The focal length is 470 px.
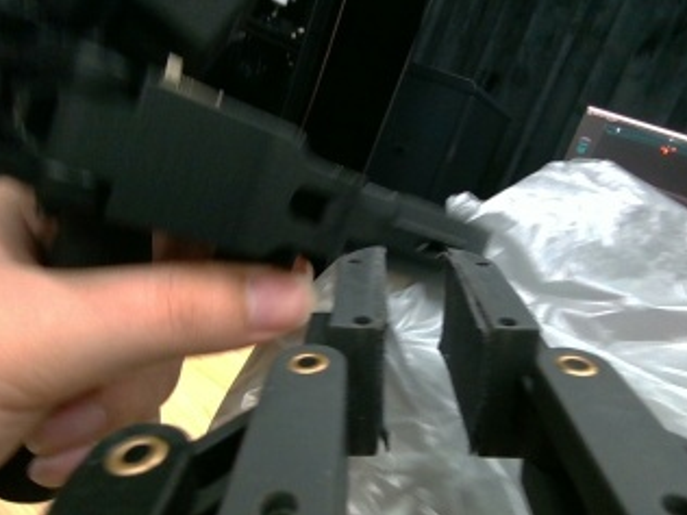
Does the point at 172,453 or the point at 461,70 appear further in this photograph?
the point at 461,70

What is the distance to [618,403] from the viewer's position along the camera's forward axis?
0.216 feet

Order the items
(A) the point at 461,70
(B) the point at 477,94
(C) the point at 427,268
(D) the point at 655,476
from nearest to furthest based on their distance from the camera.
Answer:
(D) the point at 655,476 < (C) the point at 427,268 < (B) the point at 477,94 < (A) the point at 461,70

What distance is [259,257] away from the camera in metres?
0.104

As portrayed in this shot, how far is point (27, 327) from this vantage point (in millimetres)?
86

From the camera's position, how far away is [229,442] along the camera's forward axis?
0.072m

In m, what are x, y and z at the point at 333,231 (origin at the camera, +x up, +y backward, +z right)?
(0.005, -0.099, -0.002)

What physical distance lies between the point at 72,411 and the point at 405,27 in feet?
4.654

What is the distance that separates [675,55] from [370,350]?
2.151 m

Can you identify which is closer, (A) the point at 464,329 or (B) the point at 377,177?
(A) the point at 464,329

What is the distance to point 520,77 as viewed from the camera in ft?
6.512

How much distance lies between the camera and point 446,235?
0.452 ft

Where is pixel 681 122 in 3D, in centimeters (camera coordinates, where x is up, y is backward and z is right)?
(50.3, -166.9, 126.1)

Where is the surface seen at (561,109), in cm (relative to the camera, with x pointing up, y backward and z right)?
(61.4, -190.0, 91.0)

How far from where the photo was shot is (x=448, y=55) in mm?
2155

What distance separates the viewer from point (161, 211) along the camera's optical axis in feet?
0.292

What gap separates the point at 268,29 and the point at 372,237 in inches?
54.30

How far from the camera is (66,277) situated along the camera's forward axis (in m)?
0.093

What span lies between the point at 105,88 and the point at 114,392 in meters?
0.066

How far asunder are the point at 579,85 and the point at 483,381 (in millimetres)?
2131

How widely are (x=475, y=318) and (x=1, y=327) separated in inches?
3.31

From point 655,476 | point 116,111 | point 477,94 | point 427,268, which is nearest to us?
point 655,476

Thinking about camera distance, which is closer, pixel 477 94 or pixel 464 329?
pixel 464 329
